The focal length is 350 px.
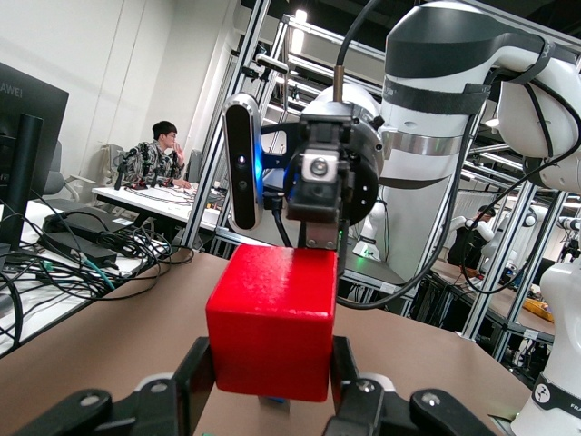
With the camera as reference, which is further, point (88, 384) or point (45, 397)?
point (88, 384)

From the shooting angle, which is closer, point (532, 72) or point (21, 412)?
point (532, 72)

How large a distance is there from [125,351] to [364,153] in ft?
1.867

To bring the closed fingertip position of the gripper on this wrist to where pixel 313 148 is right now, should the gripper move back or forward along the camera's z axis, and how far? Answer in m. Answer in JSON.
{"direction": "forward", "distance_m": 0.031}

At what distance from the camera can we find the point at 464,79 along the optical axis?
32.5 cm

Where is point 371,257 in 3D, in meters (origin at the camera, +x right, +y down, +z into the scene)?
(0.597, 0.272, 2.681)

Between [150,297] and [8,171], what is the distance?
410 mm

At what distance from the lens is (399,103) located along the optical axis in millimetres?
350

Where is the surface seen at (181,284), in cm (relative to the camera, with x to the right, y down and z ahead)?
(-31.8, 17.8, 99.5)

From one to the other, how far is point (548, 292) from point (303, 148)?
858mm

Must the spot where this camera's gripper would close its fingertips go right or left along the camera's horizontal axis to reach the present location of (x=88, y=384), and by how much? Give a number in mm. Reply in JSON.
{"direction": "left", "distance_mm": 290}

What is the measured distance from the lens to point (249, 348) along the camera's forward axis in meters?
0.141

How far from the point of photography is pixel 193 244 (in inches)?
54.91

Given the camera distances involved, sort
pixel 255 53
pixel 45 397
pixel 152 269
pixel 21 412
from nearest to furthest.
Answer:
1. pixel 21 412
2. pixel 45 397
3. pixel 152 269
4. pixel 255 53

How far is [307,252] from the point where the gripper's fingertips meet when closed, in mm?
51

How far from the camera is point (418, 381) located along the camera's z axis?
34.90 inches

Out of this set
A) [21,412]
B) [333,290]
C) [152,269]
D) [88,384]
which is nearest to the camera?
[333,290]

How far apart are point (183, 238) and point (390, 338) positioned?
84.1 cm

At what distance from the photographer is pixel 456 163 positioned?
14.88 inches

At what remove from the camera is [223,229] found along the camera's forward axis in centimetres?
194.1

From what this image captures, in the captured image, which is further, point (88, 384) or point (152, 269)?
point (152, 269)

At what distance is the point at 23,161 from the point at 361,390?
35.77 inches

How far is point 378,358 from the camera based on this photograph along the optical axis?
946mm

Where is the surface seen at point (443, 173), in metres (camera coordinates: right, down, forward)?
(0.162, -0.052, 0.379)

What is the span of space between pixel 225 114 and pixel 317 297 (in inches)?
5.53

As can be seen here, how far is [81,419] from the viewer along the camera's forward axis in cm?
9.7

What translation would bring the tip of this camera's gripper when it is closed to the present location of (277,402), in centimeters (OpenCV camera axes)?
(-1.8, 25.4, 44.7)
